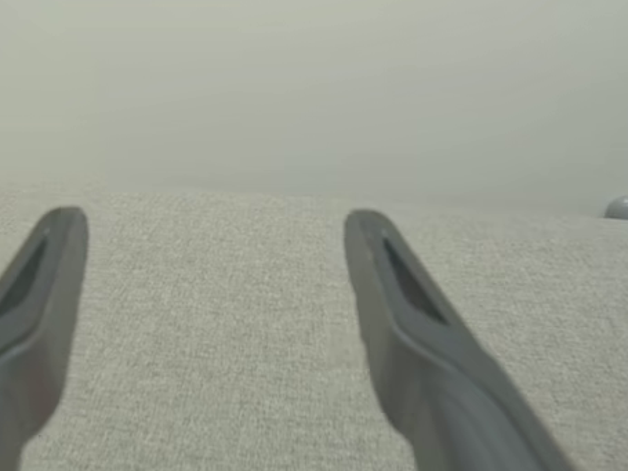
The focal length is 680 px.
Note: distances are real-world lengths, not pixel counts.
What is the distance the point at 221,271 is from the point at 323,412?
10.5 cm

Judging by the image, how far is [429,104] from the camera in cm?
66.2

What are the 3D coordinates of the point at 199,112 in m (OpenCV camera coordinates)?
(-0.119, -0.128, 0.688)

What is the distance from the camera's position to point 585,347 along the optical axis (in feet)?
0.98

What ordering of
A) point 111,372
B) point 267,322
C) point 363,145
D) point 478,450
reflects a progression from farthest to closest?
point 363,145 → point 267,322 → point 111,372 → point 478,450

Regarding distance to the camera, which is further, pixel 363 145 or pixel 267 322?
pixel 363 145

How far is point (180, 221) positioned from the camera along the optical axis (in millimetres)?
386

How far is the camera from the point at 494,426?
74 mm

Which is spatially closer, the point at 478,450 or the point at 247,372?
the point at 478,450

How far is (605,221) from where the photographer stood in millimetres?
421

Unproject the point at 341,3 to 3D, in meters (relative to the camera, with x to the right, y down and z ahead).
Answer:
(0.026, -0.215, 0.618)

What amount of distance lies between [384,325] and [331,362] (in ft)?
0.65

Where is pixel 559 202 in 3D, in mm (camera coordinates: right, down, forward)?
(243, -34, 703)

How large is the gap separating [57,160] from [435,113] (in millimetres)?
414

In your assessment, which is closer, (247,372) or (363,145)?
(247,372)

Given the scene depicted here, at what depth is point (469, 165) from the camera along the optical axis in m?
0.69

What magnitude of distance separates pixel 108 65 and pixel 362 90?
0.26 m

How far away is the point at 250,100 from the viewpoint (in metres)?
0.68

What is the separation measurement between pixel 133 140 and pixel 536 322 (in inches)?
20.22

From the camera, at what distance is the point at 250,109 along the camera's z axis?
0.68 metres

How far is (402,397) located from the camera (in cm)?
8.5

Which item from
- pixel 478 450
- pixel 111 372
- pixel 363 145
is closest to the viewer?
pixel 478 450

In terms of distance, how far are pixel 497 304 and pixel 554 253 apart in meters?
0.07
